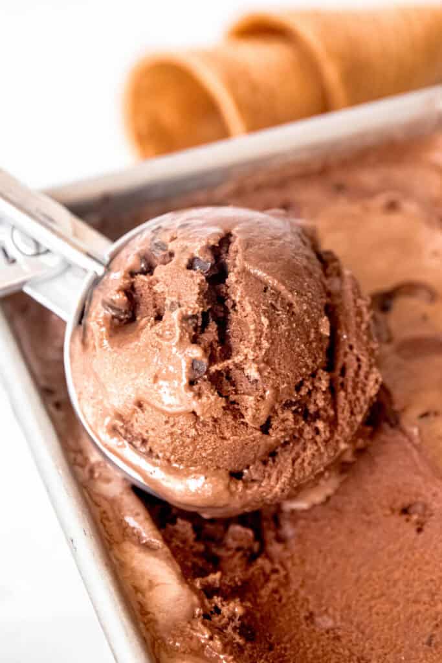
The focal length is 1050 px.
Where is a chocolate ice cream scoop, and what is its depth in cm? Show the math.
Location: (224, 359)
Endpoints: (171, 213), (275, 502)
Size in the image = √((275 - 171)² + (502 - 213)²) = 307 px
True size ≈ 5.6 cm
Distance = focal length · true size / size in the image = 1050 · 5.6 / 307 = 19.2 cm
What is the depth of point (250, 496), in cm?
19.2
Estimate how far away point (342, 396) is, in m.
0.196
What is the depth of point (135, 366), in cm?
18.8
